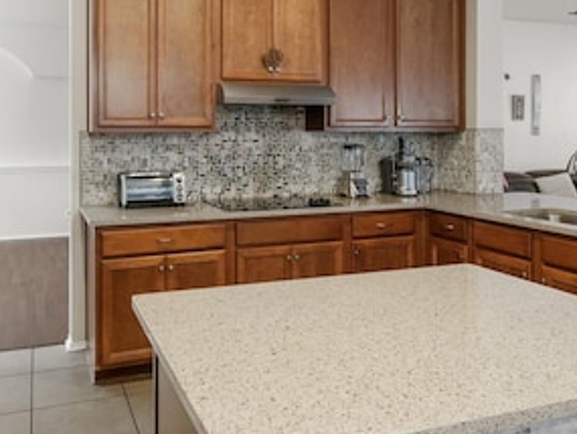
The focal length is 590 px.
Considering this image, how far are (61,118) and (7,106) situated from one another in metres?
0.67

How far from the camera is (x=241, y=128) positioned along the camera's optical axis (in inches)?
153

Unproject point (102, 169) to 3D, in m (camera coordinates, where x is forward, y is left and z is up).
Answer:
(3.50, 1.13, 0.29)

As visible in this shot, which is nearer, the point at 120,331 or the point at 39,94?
the point at 120,331

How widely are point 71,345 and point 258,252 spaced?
1.30 metres

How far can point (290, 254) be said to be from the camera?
344cm

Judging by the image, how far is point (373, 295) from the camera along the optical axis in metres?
1.67

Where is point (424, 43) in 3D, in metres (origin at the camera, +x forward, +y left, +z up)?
(4.05, -0.92, 1.20)

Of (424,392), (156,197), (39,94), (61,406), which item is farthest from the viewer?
(39,94)

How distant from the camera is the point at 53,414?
9.37 ft

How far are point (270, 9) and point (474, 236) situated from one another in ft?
5.89

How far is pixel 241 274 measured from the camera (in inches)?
131

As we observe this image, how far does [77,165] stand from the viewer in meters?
3.41

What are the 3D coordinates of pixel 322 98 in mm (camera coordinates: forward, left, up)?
(3653, -206, 744)

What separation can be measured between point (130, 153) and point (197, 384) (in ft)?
8.91

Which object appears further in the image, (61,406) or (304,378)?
(61,406)

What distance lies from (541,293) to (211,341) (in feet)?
3.10

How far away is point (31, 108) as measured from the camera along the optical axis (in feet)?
23.4

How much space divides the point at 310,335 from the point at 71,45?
2719mm

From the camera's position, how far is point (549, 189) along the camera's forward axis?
22.3 ft

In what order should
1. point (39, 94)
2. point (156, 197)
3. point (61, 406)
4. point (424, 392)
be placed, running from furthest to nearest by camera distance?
point (39, 94) → point (156, 197) → point (61, 406) → point (424, 392)

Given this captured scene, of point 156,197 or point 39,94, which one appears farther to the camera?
point 39,94

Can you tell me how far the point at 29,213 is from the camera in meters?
7.20
